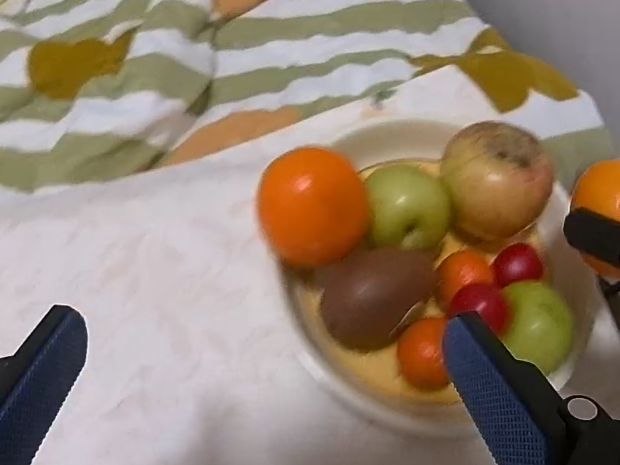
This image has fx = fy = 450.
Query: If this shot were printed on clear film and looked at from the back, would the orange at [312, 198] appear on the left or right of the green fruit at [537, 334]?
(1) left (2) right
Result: 2
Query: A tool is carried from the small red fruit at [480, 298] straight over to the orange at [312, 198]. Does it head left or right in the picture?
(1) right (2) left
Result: 2
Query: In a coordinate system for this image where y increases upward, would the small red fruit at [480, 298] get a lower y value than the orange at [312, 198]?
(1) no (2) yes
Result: 2
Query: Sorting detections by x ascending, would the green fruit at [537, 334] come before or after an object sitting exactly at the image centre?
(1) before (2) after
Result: 2
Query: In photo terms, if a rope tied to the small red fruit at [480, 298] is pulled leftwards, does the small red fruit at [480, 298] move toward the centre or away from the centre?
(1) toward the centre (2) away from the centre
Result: 1
